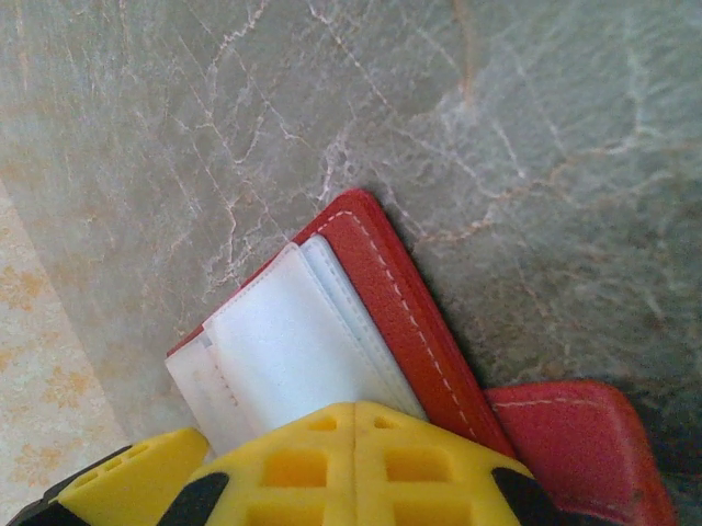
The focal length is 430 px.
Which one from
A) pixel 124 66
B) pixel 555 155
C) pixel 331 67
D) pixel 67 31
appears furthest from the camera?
pixel 67 31

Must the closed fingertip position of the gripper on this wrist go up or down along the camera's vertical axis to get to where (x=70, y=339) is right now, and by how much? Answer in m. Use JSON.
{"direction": "down", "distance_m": 0.070}

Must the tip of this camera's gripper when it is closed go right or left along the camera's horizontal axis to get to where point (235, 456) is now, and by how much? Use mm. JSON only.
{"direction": "left", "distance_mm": 20}

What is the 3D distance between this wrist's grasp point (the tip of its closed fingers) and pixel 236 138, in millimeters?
70

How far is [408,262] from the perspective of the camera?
0.074 metres

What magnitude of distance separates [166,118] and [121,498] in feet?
0.571

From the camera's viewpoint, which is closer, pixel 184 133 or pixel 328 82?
pixel 328 82

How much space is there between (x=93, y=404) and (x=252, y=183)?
0.612 meters

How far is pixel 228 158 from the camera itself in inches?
4.16

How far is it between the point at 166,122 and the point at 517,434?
0.119 meters

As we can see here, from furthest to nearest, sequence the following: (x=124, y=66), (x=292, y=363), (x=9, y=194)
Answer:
(x=9, y=194) → (x=124, y=66) → (x=292, y=363)

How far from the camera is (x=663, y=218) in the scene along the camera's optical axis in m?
0.045

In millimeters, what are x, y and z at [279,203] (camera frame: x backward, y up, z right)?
(-97, 13, -17)

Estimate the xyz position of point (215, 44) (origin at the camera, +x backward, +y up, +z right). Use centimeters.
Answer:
(-9.2, 4.7, -3.0)

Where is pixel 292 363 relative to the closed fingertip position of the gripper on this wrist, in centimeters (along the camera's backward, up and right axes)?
(-1.5, 0.9, -1.6)

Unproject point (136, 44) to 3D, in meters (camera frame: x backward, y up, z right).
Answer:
(-0.119, 0.060, -0.061)

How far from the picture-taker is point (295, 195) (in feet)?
0.299

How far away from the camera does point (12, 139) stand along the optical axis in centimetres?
33.7

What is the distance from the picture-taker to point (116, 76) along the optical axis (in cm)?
13.8

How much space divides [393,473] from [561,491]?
0.085ft

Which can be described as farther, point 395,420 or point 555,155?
point 395,420

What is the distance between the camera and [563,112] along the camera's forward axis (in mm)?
48

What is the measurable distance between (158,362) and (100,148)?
5.08 inches

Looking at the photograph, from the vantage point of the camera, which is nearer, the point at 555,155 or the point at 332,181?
the point at 555,155

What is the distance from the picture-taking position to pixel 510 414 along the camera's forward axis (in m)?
0.068

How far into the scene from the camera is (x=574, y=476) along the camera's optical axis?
0.063 m

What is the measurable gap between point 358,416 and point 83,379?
620mm
